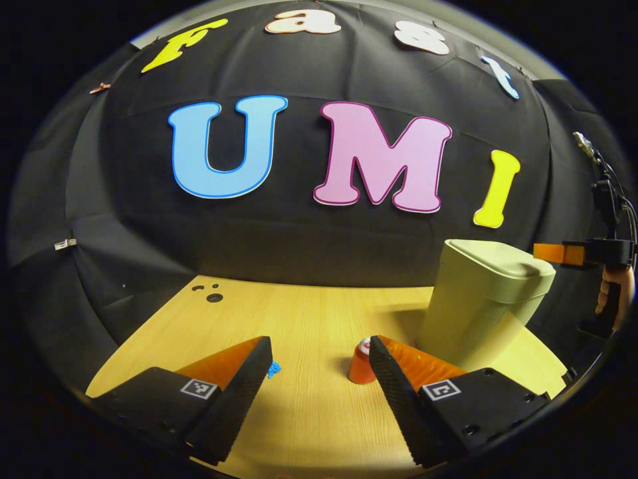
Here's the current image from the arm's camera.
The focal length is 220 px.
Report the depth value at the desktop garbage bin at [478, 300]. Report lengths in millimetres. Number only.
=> 244
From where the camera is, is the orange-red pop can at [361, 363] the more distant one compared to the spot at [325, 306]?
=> no
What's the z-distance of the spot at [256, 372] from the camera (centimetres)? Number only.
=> 10.7
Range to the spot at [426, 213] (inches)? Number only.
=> 21.3
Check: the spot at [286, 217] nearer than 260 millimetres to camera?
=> no
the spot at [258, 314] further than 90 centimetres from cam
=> no
